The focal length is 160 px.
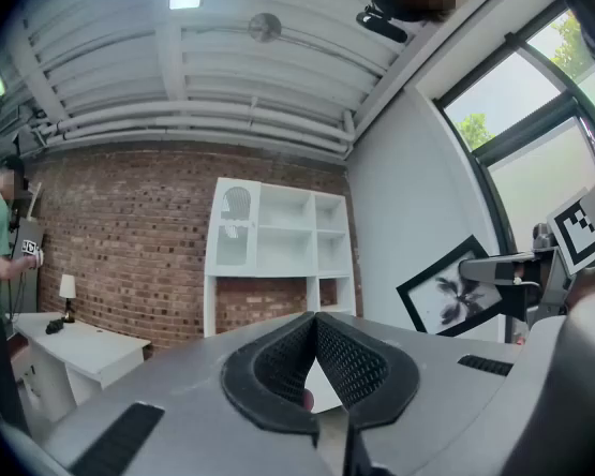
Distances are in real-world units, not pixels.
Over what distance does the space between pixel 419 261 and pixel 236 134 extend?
190.0 centimetres

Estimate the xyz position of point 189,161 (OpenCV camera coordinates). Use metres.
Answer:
(-1.051, -0.725, 1.324)

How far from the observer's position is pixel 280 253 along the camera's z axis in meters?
1.303

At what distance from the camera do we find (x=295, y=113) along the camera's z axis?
1490mm

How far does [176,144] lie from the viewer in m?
1.315

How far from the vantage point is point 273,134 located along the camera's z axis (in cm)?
134.3

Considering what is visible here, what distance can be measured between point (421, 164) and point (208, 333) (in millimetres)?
1833

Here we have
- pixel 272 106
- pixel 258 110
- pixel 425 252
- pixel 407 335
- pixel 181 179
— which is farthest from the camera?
pixel 272 106

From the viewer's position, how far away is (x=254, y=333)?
0.266 feet

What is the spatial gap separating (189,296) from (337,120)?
7.394ft

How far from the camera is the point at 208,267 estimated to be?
0.904 metres

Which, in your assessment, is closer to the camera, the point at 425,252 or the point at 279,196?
the point at 425,252

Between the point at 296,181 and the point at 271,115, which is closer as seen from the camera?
the point at 271,115

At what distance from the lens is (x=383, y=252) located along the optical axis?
129.6cm

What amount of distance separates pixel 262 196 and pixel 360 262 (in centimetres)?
114.3

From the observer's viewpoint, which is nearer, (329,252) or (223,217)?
(223,217)

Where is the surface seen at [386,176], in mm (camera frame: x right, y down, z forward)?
(786, -550, 1261)

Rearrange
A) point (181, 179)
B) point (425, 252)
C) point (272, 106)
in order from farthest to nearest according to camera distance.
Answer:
point (272, 106), point (181, 179), point (425, 252)

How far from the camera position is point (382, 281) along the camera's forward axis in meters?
1.288

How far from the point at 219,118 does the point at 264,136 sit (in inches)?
17.94

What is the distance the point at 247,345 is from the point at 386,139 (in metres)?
1.720

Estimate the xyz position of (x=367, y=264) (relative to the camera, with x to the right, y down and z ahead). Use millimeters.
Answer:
(674, 260, 1481)

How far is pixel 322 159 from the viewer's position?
1.772 metres
